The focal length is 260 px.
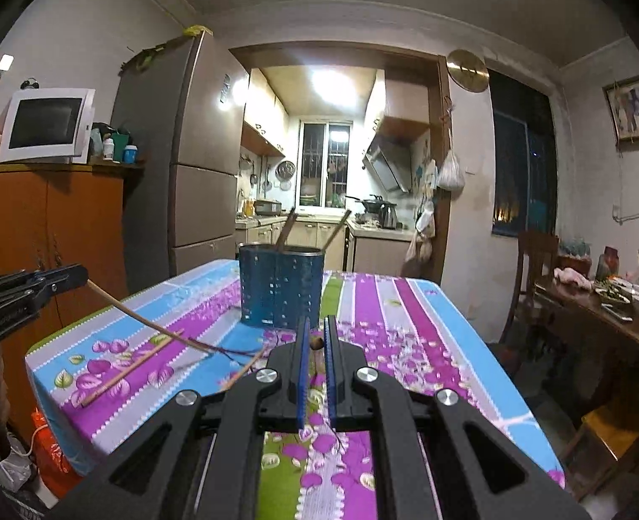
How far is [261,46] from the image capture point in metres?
1.339

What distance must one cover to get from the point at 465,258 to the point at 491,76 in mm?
1522

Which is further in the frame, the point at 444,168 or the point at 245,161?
the point at 245,161

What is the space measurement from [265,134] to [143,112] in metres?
1.744

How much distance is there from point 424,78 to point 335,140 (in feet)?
7.054

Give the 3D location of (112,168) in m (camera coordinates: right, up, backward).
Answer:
(-0.835, 0.374, -0.748)

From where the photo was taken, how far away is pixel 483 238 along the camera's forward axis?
149.6cm

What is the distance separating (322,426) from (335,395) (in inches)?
8.26

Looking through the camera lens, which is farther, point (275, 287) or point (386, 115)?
point (386, 115)

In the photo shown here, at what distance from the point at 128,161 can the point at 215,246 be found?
0.633 meters

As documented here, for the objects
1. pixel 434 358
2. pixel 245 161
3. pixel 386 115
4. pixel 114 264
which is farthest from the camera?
pixel 245 161

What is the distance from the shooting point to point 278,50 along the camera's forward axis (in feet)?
4.476

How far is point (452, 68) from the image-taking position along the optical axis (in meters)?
1.254

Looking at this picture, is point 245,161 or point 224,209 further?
point 245,161

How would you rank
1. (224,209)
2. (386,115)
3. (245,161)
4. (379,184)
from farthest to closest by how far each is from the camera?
(379,184) → (245,161) → (386,115) → (224,209)

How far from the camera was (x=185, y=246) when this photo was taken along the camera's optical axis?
40.43 inches

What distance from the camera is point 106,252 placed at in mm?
799

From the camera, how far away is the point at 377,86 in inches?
76.74

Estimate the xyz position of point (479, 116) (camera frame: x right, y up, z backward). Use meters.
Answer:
(1.107, 0.994, -1.326)

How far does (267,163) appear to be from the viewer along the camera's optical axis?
355.8cm

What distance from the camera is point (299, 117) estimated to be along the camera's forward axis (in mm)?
3473

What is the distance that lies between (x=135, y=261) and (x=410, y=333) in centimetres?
119.4

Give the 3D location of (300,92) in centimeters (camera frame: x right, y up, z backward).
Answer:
(-22.7, 201.6, -264.6)
